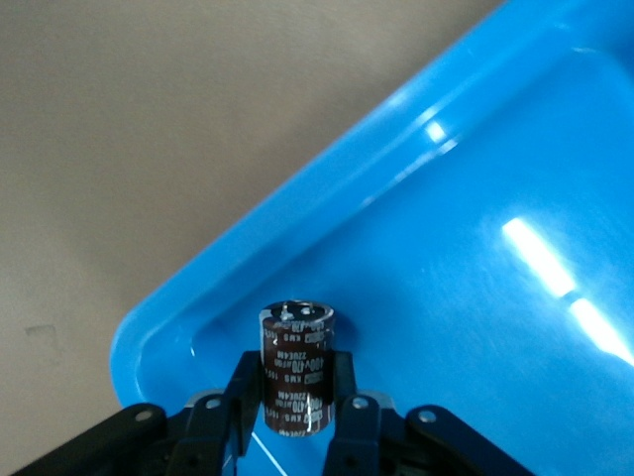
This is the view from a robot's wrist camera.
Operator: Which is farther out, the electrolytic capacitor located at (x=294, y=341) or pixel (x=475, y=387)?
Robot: pixel (x=475, y=387)
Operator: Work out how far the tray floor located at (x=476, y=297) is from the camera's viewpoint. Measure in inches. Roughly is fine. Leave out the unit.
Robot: 6
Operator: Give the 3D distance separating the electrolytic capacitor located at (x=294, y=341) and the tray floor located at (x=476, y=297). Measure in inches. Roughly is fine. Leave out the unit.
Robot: 3
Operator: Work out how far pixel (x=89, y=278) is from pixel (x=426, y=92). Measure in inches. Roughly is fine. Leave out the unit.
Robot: 7
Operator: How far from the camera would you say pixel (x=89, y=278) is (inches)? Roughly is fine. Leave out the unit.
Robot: 8
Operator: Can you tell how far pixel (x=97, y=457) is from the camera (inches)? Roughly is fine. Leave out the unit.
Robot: 4
